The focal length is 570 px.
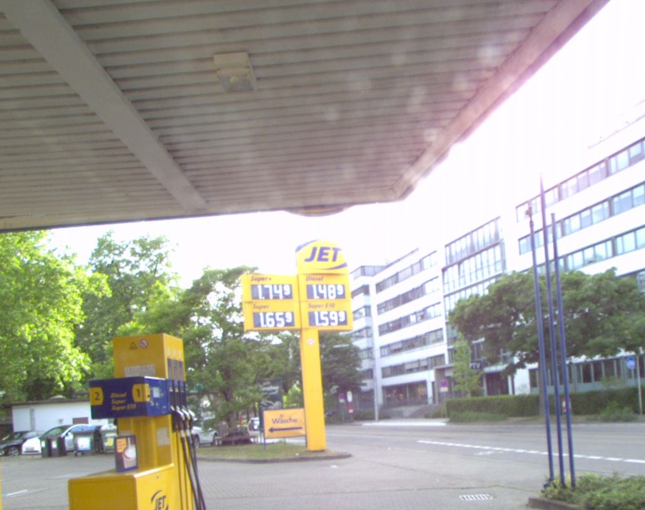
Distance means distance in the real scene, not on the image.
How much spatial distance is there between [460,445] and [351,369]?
42644mm

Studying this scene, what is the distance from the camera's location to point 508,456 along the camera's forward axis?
16844 millimetres

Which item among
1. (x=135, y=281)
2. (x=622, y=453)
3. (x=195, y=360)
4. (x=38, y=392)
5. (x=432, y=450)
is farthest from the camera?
(x=38, y=392)

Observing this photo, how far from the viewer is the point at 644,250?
4134 centimetres

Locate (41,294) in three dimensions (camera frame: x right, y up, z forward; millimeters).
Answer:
(-17854, -2737, 37921)

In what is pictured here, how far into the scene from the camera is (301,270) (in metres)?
21.5

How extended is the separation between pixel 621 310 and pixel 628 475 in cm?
2094

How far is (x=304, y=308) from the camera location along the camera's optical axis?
21.1 metres

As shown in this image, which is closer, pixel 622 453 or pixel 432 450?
pixel 622 453

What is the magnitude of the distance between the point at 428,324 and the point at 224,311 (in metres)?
44.1

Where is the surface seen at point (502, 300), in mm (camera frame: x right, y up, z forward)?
(10882, -2682, 33822)

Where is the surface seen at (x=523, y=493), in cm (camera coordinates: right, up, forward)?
(377, -435, 966)

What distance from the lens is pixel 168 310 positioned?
2562cm

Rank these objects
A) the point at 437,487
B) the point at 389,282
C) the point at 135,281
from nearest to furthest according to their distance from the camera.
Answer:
the point at 437,487 < the point at 135,281 < the point at 389,282

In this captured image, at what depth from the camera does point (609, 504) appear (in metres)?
6.30

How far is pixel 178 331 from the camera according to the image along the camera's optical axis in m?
27.0

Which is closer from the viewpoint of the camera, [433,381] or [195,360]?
[195,360]

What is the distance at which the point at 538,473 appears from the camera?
501 inches

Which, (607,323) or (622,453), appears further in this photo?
(607,323)

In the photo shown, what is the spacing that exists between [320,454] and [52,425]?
24052 millimetres

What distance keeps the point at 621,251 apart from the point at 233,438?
3318 centimetres

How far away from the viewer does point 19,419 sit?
35250mm

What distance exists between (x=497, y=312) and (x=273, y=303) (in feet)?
57.1
